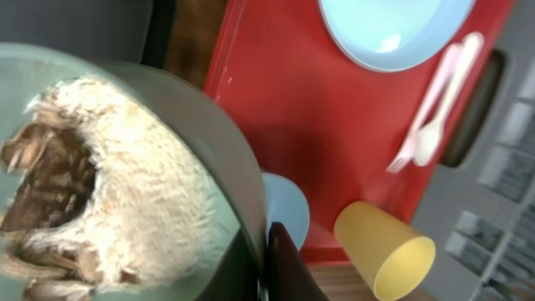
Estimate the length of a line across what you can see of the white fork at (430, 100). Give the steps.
Physical size ≈ 15.8 cm
Edge pixels: (395, 173), (458, 44)
Apparent size = sqrt((458 - 395)^2 + (173 - 44)^2) = 144 px
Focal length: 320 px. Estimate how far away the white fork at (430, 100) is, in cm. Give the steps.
Depth = focal length * physical size / apparent size = 320 * 15.8 / 144 = 35.1 cm
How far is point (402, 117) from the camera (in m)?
0.35
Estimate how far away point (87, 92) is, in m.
0.10
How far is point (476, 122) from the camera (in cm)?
39.2
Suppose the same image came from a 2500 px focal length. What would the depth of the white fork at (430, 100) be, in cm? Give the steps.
Depth = focal length * physical size / apparent size = 2500 * 15.8 / 144 = 274.3 cm
